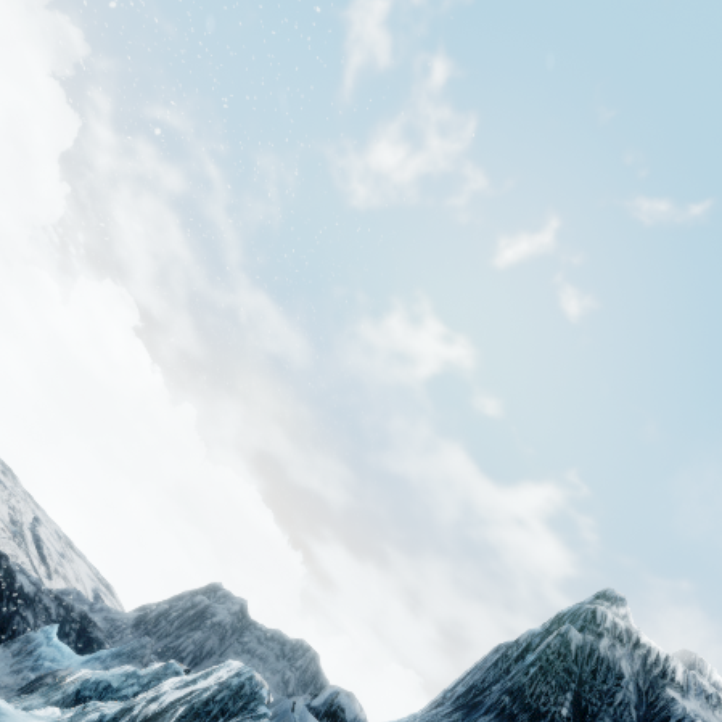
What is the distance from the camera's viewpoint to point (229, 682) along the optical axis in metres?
5.23

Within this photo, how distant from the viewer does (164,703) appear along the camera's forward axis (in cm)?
495

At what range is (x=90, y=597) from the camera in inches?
2064

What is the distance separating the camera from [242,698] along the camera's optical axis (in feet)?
16.8

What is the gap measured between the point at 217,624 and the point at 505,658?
74.0 ft

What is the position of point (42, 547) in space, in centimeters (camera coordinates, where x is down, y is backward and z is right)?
(1817, -4605, -3089)

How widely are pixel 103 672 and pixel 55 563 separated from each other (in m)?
49.7

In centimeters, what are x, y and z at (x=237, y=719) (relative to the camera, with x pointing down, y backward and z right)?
(368, -490, -128)

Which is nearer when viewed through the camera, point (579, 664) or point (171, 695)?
point (171, 695)

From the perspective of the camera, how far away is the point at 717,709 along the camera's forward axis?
20092 millimetres

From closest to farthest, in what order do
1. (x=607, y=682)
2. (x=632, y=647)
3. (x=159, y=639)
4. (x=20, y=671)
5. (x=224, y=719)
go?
(x=224, y=719)
(x=20, y=671)
(x=607, y=682)
(x=632, y=647)
(x=159, y=639)

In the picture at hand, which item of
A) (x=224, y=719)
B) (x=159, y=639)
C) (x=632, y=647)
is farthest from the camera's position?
(x=159, y=639)

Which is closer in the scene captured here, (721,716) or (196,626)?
(721,716)

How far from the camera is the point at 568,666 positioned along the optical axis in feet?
62.5

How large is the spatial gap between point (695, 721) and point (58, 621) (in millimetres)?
26845

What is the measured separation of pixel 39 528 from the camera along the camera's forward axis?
50.3m

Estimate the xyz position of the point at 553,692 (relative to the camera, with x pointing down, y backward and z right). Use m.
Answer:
(11.92, -18.13, 6.78)

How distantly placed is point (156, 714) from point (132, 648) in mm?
12580

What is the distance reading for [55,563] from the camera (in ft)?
153

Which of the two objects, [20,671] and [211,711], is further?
[20,671]

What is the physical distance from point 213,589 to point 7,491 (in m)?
24.2

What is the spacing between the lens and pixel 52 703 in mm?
6465

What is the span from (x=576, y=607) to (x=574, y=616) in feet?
2.35
